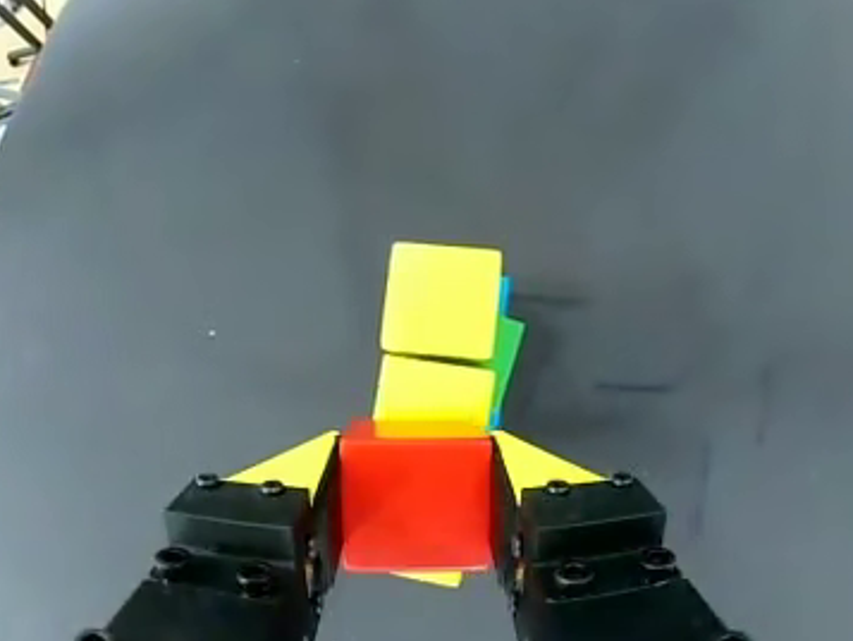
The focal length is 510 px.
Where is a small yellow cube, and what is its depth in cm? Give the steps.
Position in the image: (443, 285)
Edges: (387, 295), (498, 307)
Span in the image = √((498 - 387)² + (307 - 295)²) = 112 px
Real span ≈ 3.0 cm
Depth = focal length × real span / span in the image = 510 × 3.0 / 112 = 13.7 cm
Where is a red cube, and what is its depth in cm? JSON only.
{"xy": [414, 498], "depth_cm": 9.6}
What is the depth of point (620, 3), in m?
0.26
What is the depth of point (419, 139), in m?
0.24
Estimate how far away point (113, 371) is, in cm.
22.1
